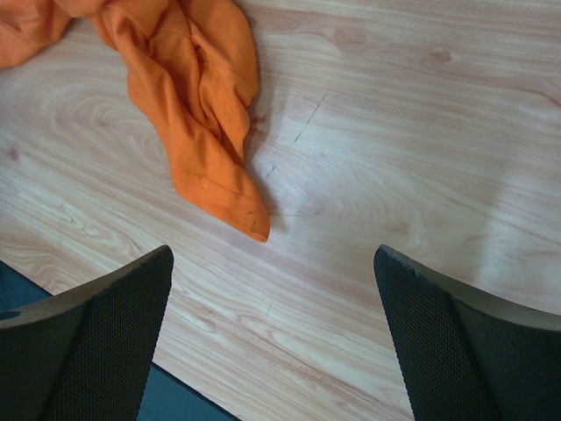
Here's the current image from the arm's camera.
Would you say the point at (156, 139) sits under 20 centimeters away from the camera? No.
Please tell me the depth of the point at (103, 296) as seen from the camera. About 9.1 centimeters.
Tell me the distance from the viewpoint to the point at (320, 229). About 20.3 centimeters.
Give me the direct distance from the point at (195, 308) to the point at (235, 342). About 3.8 centimeters.
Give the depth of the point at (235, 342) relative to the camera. About 23.7 centimeters.
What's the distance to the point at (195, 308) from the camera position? About 24.8 centimeters.
